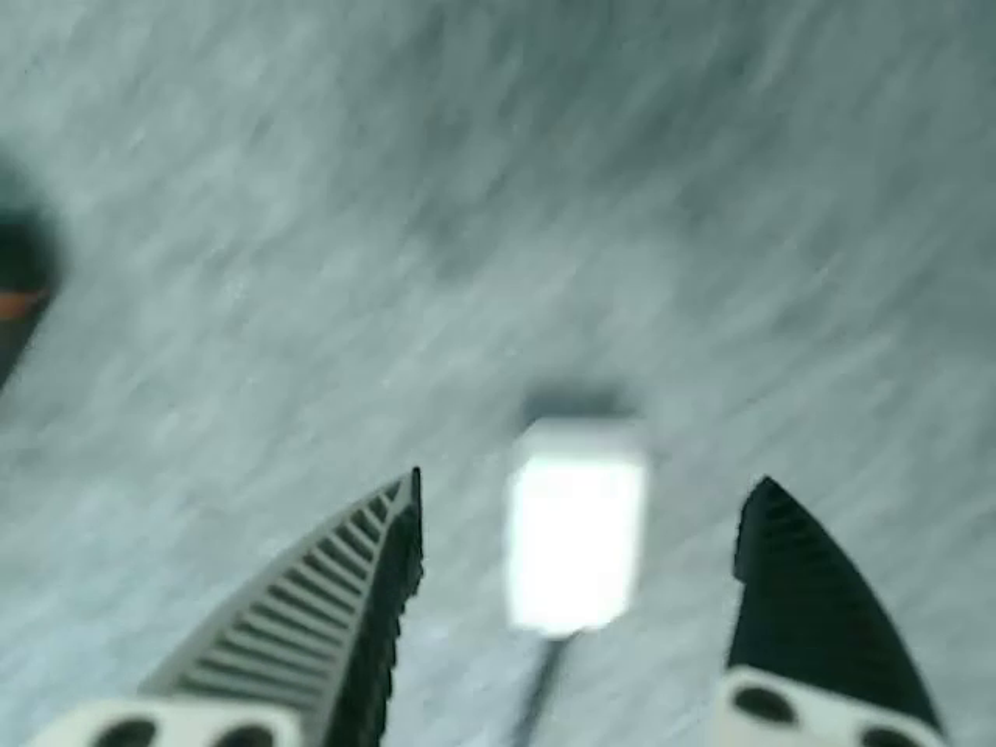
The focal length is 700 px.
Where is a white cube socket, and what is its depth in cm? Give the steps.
Location: (579, 483)
Edges: (569, 634), (583, 419)
Size in the image = sqrt((583 - 569)^2 + (634 - 419)^2) = 215 px
Actual size: about 5.8 cm
Depth = focal length * actual size / size in the image = 700 * 5.8 / 215 = 18.9 cm
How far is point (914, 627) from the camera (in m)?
0.202
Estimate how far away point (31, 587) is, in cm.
22.1
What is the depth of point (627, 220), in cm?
16.9
